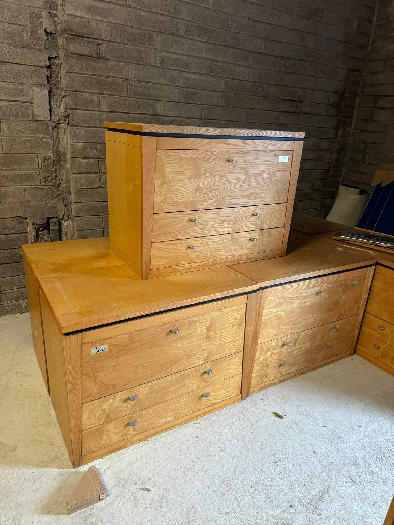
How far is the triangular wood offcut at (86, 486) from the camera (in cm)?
131.1
